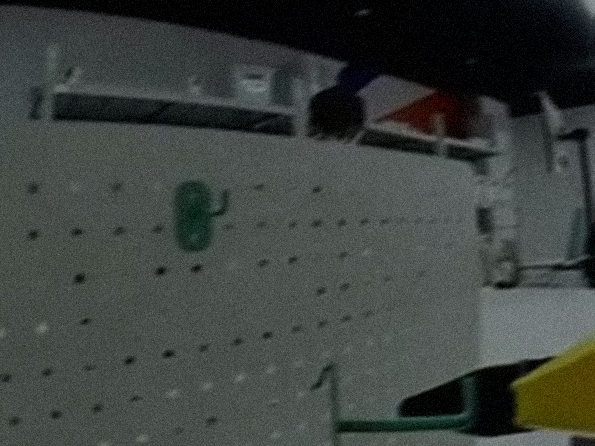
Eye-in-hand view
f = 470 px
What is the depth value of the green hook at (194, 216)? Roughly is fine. The depth is 29 centimeters.
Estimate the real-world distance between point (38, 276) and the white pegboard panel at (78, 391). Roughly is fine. roughly 7 centimeters
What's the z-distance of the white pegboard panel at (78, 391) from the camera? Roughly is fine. About 24 centimeters from the camera.
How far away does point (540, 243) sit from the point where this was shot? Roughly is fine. 484 centimeters, roughly.
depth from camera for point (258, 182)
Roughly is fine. Approximately 33 centimeters.
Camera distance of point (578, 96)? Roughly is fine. Looks like 477 centimeters.
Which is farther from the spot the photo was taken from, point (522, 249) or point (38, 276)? Point (522, 249) is further.
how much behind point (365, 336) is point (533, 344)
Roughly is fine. by 62 centimeters
